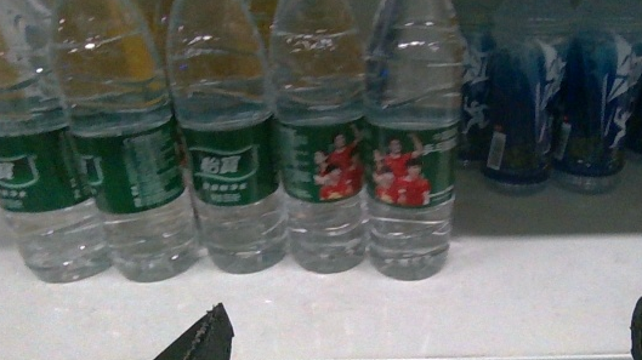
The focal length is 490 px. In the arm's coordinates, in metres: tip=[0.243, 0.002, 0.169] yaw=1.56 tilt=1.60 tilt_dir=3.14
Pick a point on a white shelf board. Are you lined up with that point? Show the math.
White shelf board: at (471, 316)
Where the gripper would land if it went straight down: below the picture
Gap right in the picture ≈ 0.047 m
Gap up in the picture ≈ 0.176 m
Picture right, in the arm's axes = (cos(yaw), sin(yaw)) = (cos(1.56), sin(1.56)) = (0.011, 1.000)
Picture up, in the arm's axes = (-sin(yaw), cos(yaw)) = (-1.000, 0.011)
Move = gap right * picture right + gap up * picture up = 0.047 * (0.011, 1.000) + 0.176 * (-1.000, 0.011) = (-0.175, 0.049) m
New position = tip + move = (0.243, 0.002) + (-0.175, 0.049) = (0.068, 0.051) m
Length of the move = sqrt((-0.175)^2 + 0.049^2) = 0.182 m
Lined up (within 0.02 m)? 0.182 >= 0.02, so no
